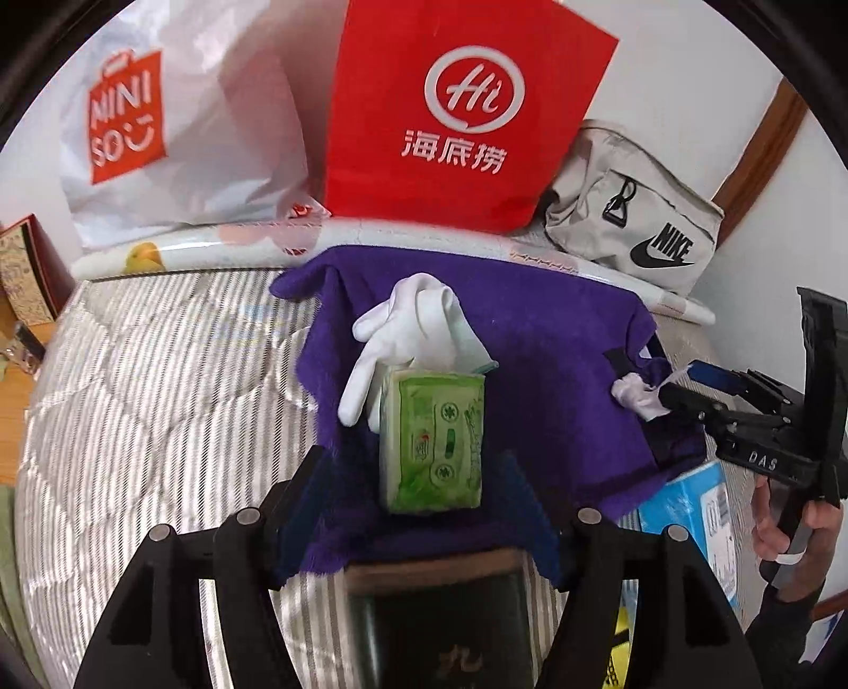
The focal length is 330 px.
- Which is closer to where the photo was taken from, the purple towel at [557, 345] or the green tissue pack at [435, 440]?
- The green tissue pack.
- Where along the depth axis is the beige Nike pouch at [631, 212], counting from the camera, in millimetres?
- 289 millimetres.
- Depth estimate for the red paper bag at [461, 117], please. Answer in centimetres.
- 21.4 centimetres.
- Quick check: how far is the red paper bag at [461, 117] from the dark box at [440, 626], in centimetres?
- 33.7 centimetres.
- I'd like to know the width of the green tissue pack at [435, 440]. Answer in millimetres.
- 52 millimetres.
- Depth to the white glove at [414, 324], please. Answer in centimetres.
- 17.7 centimetres.
